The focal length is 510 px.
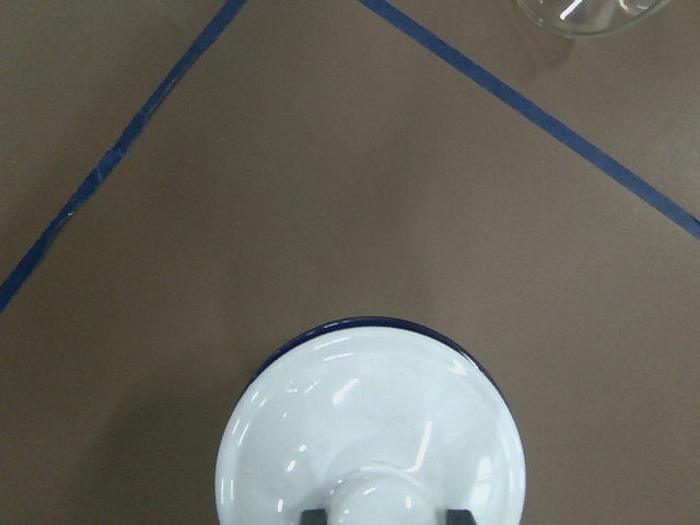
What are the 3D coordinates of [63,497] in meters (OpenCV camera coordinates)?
(-0.155, 0.126, 0.275)

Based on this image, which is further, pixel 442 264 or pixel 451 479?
pixel 442 264

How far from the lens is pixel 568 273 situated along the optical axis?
0.291 m

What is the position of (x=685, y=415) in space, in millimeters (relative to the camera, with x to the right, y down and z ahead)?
(189, 84, 286)

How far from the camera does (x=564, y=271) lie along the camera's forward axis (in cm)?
29.1

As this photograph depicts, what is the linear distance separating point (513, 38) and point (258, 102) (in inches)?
6.10

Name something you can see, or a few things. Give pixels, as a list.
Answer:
- lid [372, 427]
- funnel [591, 13]

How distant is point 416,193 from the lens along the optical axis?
0.961ft

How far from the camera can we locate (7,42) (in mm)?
296

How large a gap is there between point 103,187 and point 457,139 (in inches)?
8.07

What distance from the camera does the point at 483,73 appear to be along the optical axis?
29.9cm

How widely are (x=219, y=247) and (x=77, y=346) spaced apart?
9.5 cm

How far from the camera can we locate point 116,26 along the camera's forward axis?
29.8 centimetres

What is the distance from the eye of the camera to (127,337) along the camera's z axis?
0.282 m

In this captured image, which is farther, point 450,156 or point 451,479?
point 450,156

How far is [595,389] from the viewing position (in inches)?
11.25

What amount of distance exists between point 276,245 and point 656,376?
0.228 m
